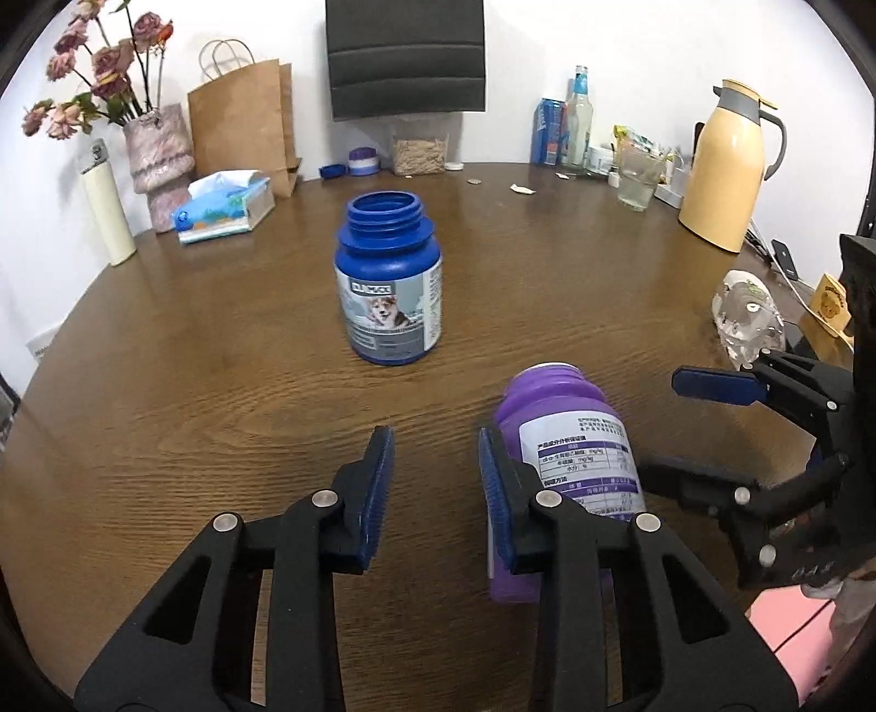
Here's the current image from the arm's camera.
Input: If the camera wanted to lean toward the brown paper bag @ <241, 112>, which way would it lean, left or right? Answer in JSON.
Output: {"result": "left"}
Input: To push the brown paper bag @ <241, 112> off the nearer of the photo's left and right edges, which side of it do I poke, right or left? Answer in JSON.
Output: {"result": "right"}
